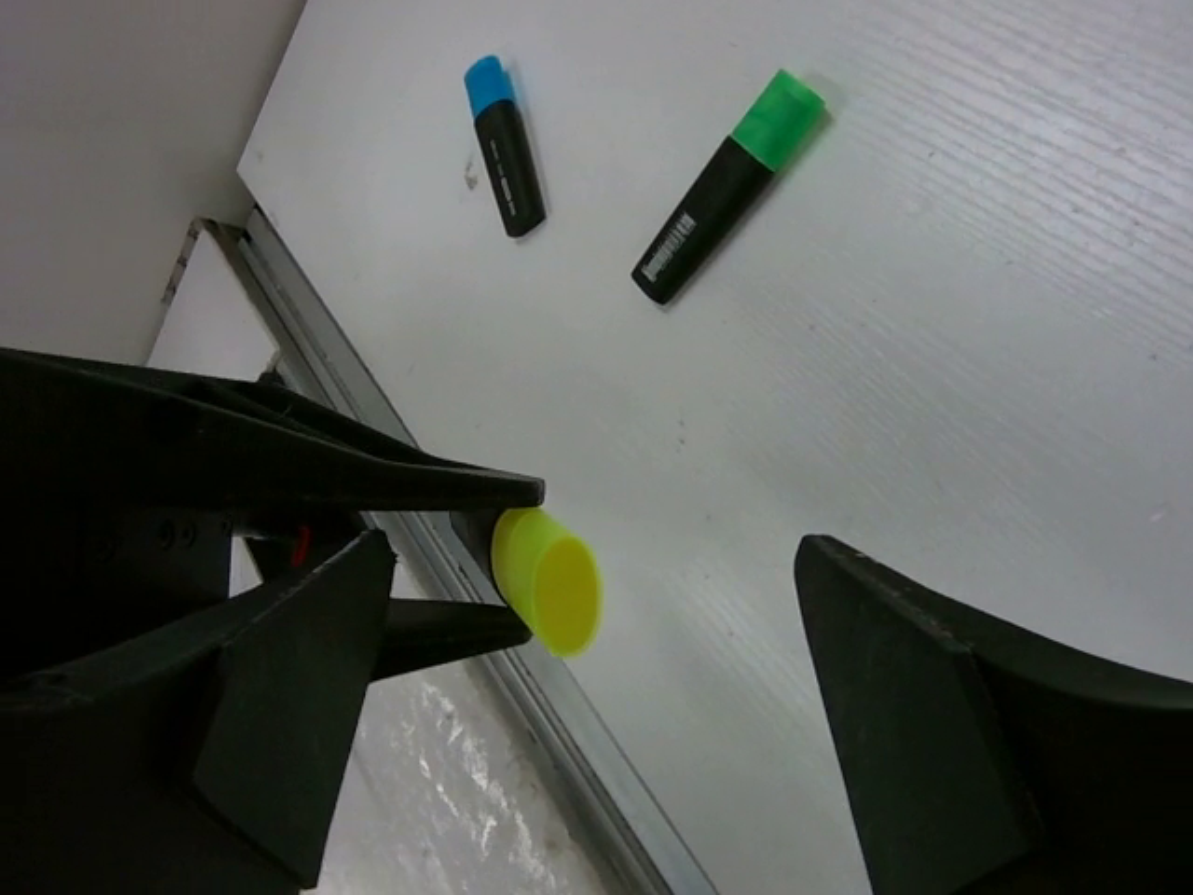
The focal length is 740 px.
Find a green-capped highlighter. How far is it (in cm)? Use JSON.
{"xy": [727, 187], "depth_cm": 30.4}
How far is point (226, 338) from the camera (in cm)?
60.3
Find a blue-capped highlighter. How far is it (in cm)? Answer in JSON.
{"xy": [504, 146], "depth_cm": 39.2}
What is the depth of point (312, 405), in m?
0.186
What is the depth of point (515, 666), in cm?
37.9
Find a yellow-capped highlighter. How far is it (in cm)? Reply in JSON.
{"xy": [550, 582], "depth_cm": 14.9}
